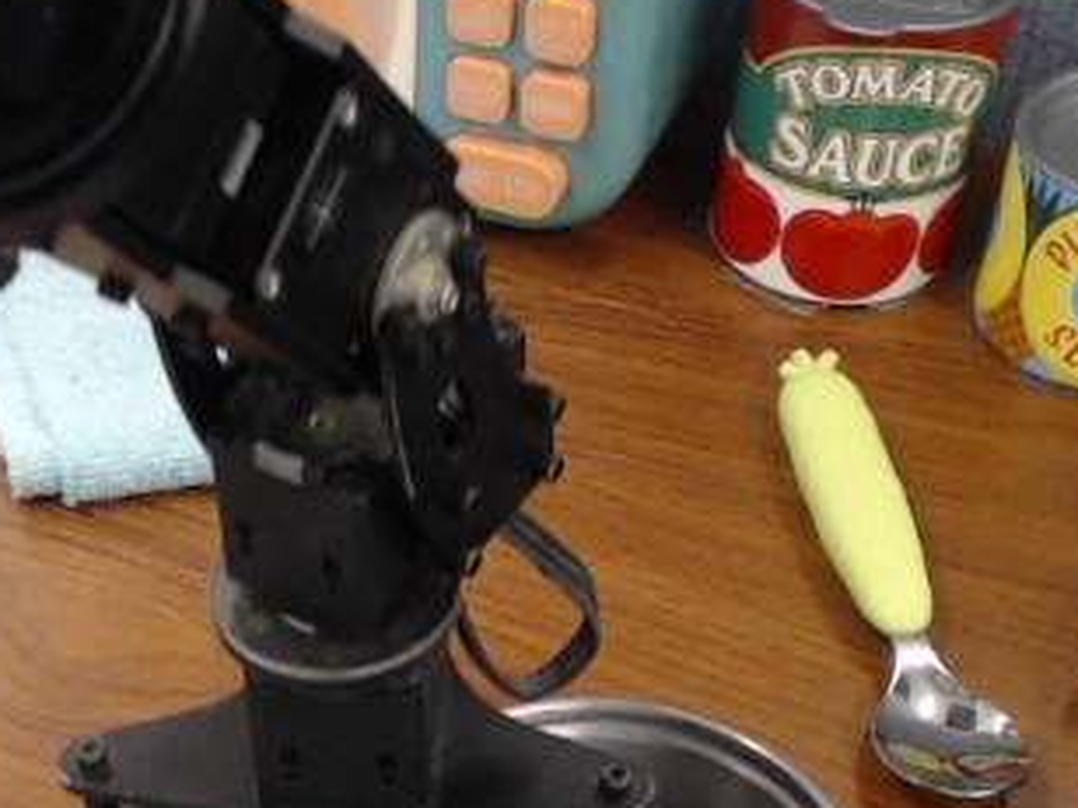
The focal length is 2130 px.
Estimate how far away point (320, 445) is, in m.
0.304
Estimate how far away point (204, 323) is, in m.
0.272
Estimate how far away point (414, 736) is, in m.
0.341
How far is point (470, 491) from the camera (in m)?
0.309
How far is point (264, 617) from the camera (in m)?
0.329
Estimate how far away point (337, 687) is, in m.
0.322
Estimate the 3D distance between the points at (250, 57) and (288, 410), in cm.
7.8
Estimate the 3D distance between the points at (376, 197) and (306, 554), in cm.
6.7
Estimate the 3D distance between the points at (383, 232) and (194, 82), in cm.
6.3
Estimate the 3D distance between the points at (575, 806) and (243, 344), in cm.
11.6
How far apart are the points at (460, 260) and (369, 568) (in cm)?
5.0
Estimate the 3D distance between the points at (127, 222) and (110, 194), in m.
0.021
